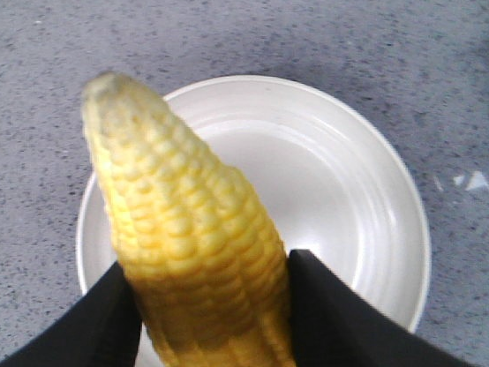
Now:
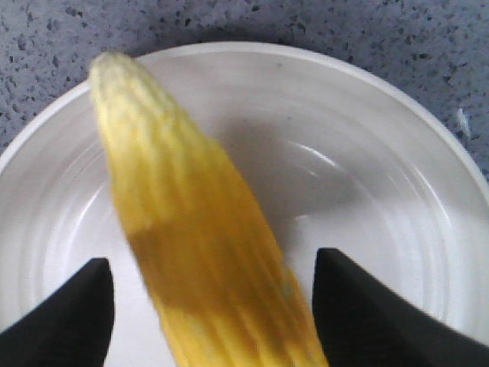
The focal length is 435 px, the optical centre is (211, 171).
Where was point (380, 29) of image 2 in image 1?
[342, 82]
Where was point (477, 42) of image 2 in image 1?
[401, 91]
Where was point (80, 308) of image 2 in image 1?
on the gripper
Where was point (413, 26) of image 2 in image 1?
[361, 81]
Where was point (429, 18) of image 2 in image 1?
[371, 77]
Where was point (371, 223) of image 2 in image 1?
[338, 197]
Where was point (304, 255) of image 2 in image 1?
[296, 217]
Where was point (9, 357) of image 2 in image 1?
on the gripper
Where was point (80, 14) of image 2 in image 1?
[166, 71]
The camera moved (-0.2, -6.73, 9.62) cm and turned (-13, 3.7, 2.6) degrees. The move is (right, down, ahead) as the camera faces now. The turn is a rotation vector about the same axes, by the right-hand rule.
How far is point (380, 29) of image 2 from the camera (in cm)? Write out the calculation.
Same point in image 1: (342, 82)
Lens distortion: small
With the camera's turn undone = (342, 82) rotated by (13, -3.7, -2.6) degrees = (314, -31)
Parallax in x = 314 - 380 = -66 px
Pixels from centre = 314 - 211 = 103 px
Depth = (focal length * move right - pixels from centre * move ahead) / parallax = (435 * (-0.2) - 103 * 9.62) / (-66) = (-87 - 990.86) / (-66) = -1077.86 / (-66) = 16.3 cm
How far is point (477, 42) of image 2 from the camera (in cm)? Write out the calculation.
Same point in image 1: (401, 91)
Lens distortion: small
With the camera's turn undone = (401, 91) rotated by (13, -3.7, -2.6) degrees = (374, -22)
Parallax in x = 374 - 477 = -103 px
Pixels from centre = 374 - 211 = 163 px
Depth = (focal length * move right - pixels from centre * move ahead) / parallax = (435 * (-0.2) - 163 * 9.62) / (-103) = (-87 - 1568.06) / (-103) = -1655.06 / (-103) = 16.1 cm
